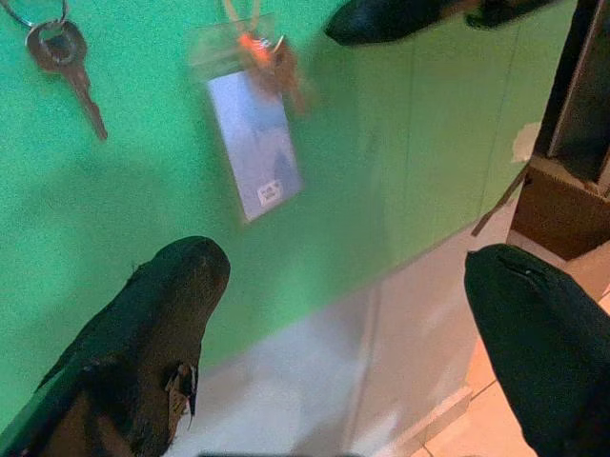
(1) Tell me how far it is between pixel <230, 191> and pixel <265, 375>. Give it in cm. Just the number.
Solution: 22.6
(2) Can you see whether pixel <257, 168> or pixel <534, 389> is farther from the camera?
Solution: pixel <257, 168>
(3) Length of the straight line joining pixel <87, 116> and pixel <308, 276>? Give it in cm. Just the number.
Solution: 21.0
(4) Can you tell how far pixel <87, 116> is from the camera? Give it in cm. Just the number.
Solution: 18.5
